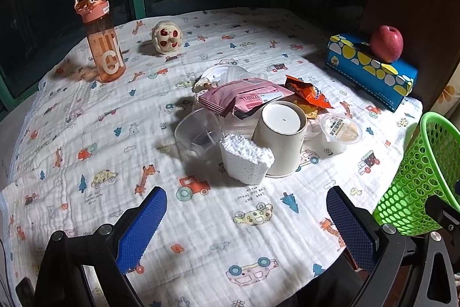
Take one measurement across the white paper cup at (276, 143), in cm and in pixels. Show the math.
Actual span ≈ 10.0 cm
Opposite edges: (270, 176), (285, 101)
Span in pixels = √((285 - 270)² + (176 - 101)²) = 76 px
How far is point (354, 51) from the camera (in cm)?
37.0
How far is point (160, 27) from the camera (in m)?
0.408
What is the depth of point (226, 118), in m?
0.242
